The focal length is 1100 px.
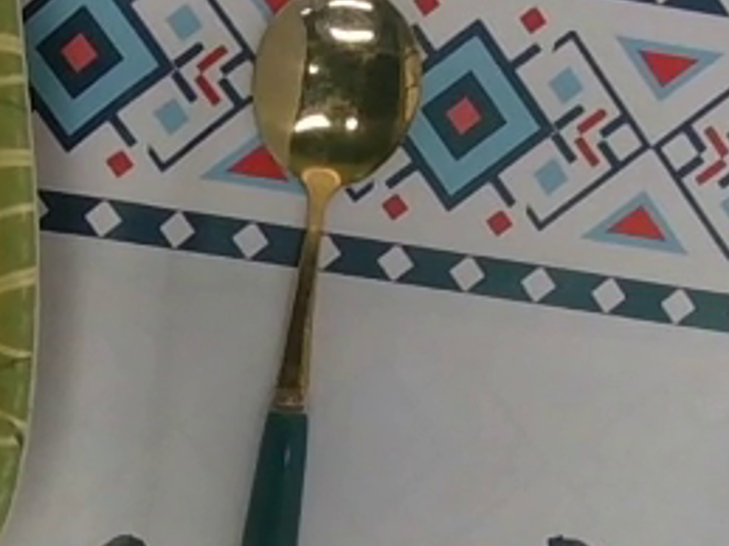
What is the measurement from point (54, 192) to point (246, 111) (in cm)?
5.1

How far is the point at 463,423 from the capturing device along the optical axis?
0.281 meters

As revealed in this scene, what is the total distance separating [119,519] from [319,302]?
76mm

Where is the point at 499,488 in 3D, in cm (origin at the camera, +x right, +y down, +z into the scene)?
(3.5, 5.6, 28.1)

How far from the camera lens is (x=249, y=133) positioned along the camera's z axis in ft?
0.914

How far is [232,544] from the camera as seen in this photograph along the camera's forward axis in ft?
0.907

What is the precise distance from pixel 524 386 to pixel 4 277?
130 millimetres

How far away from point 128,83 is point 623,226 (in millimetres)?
129

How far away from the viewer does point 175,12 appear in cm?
27.8

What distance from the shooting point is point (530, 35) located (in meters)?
0.284

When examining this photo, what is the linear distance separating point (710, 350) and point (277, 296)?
113 millimetres

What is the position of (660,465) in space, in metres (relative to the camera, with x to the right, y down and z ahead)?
(0.077, 0.051, 0.283)

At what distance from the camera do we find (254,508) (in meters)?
0.273

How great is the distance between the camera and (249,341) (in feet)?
0.912

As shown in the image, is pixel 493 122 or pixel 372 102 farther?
pixel 493 122

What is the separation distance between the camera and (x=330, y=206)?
0.919 feet

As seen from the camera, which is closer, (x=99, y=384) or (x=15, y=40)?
(x=15, y=40)

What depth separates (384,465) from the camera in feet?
0.917

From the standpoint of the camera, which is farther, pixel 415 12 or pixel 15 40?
pixel 415 12

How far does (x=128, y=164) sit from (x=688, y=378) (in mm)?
152

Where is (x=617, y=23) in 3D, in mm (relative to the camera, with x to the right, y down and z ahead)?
(63, -61, 285)
